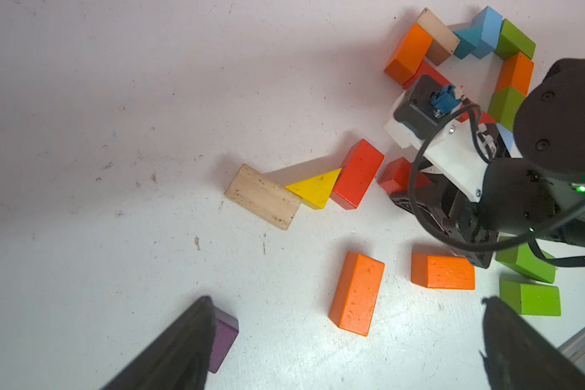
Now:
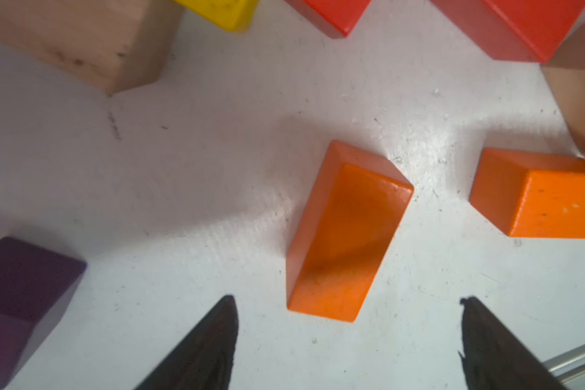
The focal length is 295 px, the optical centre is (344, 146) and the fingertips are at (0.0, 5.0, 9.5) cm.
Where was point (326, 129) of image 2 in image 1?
[344, 246]
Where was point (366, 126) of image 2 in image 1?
[361, 244]
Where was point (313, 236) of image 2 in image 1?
[347, 290]
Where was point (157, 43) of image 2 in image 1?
[294, 214]
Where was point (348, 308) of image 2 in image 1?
[364, 327]
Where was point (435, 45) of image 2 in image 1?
[385, 210]
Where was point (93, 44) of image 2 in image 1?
[285, 214]
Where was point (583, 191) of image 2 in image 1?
[451, 264]
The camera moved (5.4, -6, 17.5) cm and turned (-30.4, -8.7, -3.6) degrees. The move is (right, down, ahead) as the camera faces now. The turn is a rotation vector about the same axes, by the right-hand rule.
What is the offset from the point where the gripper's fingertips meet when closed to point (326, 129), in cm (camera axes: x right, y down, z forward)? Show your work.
Match in image 1: (344, 246)
Lens distortion: small
Without the rotation = (344, 246) rotated by (30.4, 8.7, 3.6) degrees = (388, 86)
Disparity in x = 388 − 326 = 62 px
Pixels from centre = 388 − 344 = 44 px
Depth = (focal length × move right − pixels from centre × move ahead) ÷ disparity = (295 × 5.4 − 44 × 17.5) ÷ 62 = (1593 − 770) ÷ 62 = 823 ÷ 62 = 13.3 cm
Right of the camera = (x − centre x) × depth ÷ focal length = (326 − 344) × 13.3 ÷ 295 = -0.8 cm
Down from the camera = (y − centre y) × depth ÷ focal length = (129 − 146) × 13.3 ÷ 295 = -0.8 cm
From the fingertips = (right, down, depth) − fingertips = (-0.8, -0.8, 13.3) − (0.0, 5.0, 9.5) = (-0.8, -5.8, 3.8) cm
Between the fingers? no
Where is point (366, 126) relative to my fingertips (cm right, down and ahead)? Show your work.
Match in image 1: (361, 244)
Lens distortion: small, but non-square pixels can throw off triangulation
Estimated depth ≈ 12.6 cm
Right of the camera = (x − centre x) × depth ÷ focal length = (366 − 344) × 12.6 ÷ 295 = 0.9 cm
Down from the camera = (y − centre y) × depth ÷ focal length = (126 − 146) × 12.6 ÷ 295 = -0.9 cm
From the fingertips = (right, down, depth) − fingertips = (0.9, -0.9, 12.6) − (0.0, 5.0, 9.5) = (0.9, -5.9, 3.1) cm
Between the fingers? no
